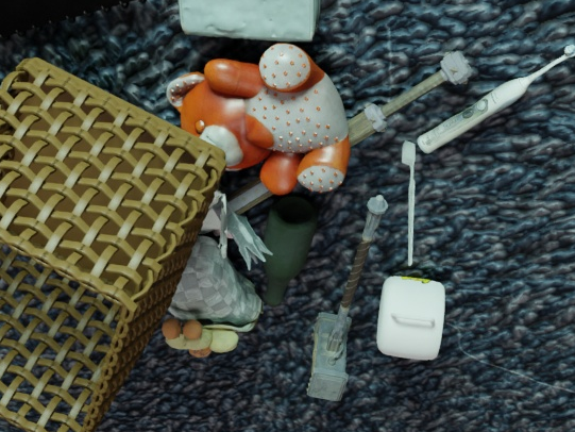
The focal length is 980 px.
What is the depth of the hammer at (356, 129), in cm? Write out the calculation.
Edges: (204, 219), (469, 64)
Actual size parallel to the image plane ≈ 31.4 cm
Apparent size = sqrt((469 - 204)^2 + (219 - 64)^2) = 307 px
Depth = focal length * actual size / apparent size = 980 * 31.4 / 307 = 100.2 cm
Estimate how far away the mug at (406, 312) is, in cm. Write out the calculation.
Edges: (412, 277), (412, 360)
Actual size parallel to the image plane ≈ 9.7 cm
Apparent size = 360 - 277 = 83 px
Depth = focal length * actual size / apparent size = 980 * 9.7 / 83 = 114.5 cm
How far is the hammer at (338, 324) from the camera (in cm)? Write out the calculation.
Edges: (372, 197), (325, 399)
Actual size parallel to the image plane ≈ 24.0 cm
Apparent size = sqrt((372 - 325)^2 + (399 - 197)^2) = 207 px
Depth = focal length * actual size / apparent size = 980 * 24.0 / 207 = 113.6 cm
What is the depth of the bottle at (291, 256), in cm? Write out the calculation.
Edges: (300, 194), (266, 303)
Actual size parallel to the image plane ≈ 13.4 cm
Apparent size = sqrt((300 - 266)^2 + (303 - 194)^2) = 114 px
Depth = focal length * actual size / apparent size = 980 * 13.4 / 114 = 115.2 cm
